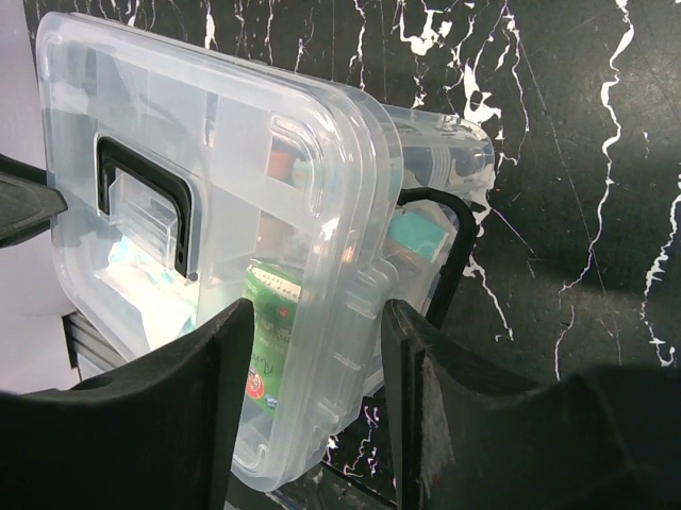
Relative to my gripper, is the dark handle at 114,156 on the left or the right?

left

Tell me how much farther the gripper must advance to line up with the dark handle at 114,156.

72 millimeters

